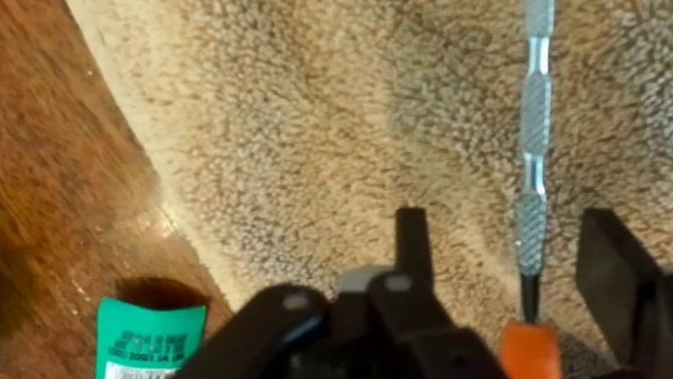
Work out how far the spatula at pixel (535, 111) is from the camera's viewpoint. approximately 17.3 centimetres
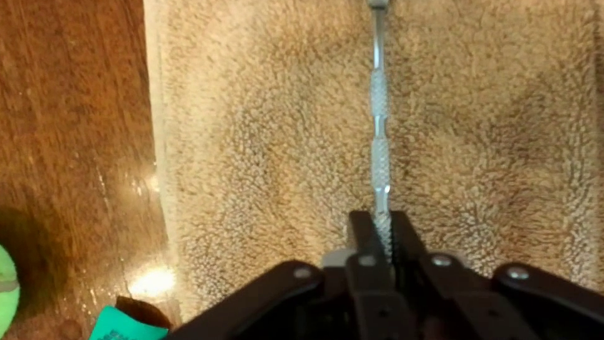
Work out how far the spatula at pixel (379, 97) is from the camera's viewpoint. approximately 18.1 centimetres
